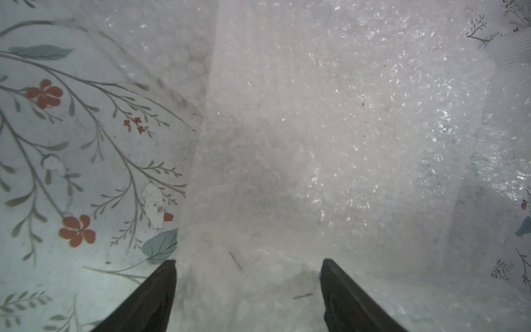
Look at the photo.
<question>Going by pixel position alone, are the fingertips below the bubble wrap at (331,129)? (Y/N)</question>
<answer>Y</answer>
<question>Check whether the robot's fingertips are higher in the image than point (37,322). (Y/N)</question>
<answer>Y</answer>
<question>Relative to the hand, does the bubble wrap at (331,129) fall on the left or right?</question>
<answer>right</answer>
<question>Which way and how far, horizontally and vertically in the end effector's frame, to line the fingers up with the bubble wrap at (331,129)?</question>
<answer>right 5.7 cm, up 4.7 cm</answer>
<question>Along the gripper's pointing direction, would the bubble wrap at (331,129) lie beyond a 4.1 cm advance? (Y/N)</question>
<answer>Y</answer>
